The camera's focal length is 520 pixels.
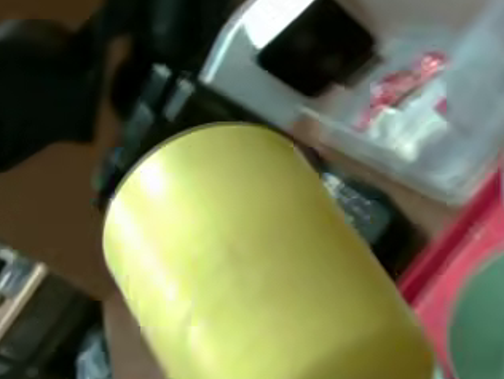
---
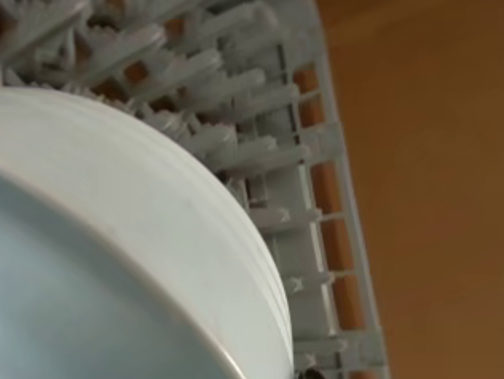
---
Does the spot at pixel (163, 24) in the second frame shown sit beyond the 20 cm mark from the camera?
yep
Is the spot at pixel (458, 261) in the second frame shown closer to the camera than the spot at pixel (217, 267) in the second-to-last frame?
nope
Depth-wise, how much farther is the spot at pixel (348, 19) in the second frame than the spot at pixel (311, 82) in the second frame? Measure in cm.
around 13.1 cm
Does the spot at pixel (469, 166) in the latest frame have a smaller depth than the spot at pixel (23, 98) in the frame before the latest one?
nope
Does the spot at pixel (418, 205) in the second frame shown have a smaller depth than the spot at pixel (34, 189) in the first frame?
yep
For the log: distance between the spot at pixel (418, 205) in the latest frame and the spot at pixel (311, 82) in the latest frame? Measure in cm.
around 20.0 cm
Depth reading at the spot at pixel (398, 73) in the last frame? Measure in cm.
around 59.0 cm
